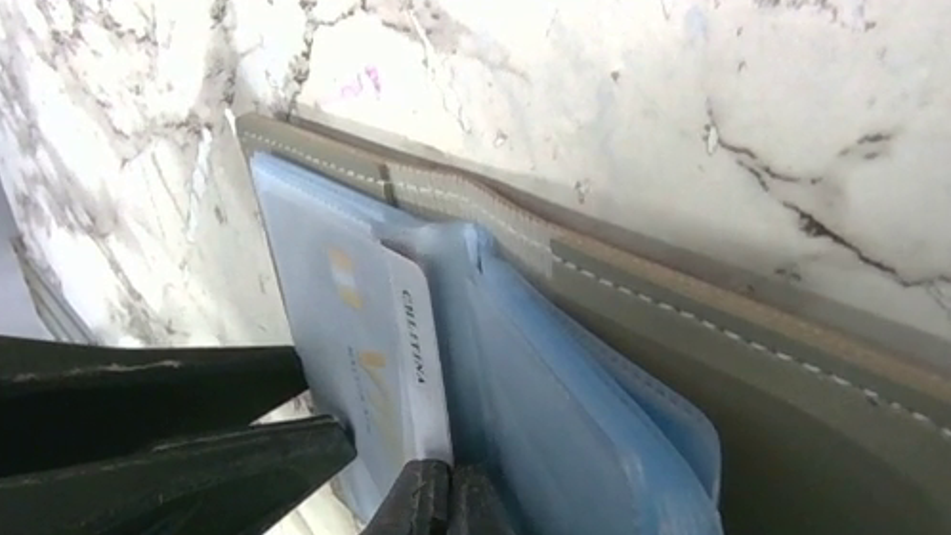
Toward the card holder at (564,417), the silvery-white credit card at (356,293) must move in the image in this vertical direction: down.
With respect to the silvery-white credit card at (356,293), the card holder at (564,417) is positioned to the right in the frame.
